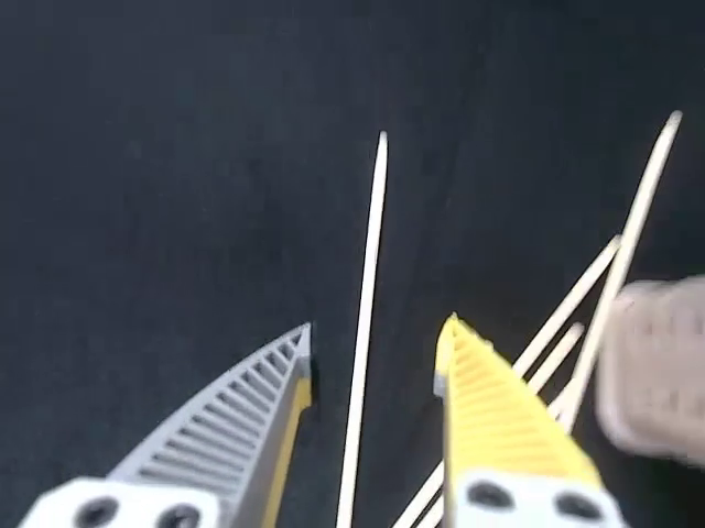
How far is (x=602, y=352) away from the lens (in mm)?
233

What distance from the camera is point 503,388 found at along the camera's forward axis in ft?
0.343

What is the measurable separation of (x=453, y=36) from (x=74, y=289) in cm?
24.3

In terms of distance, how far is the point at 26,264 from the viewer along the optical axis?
261mm

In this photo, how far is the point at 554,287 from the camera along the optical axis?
24.1cm

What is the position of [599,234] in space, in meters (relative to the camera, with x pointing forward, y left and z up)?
(0.246, -0.127, 0.011)

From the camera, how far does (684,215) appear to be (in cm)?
24.5

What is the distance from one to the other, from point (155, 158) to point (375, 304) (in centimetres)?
14.1

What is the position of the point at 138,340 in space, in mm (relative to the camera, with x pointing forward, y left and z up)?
(249, 100, -41)

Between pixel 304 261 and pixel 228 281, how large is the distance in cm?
4.0

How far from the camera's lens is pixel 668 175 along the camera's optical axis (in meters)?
0.251

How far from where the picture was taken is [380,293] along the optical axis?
246 millimetres

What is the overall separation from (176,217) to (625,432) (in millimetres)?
236

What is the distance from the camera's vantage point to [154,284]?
25.4 centimetres

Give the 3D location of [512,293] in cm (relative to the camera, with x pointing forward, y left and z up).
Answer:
(24.2, -8.4, -1.7)

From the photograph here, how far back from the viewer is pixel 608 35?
0.271 metres

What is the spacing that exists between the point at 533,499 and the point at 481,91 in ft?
0.773

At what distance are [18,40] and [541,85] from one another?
0.300 metres
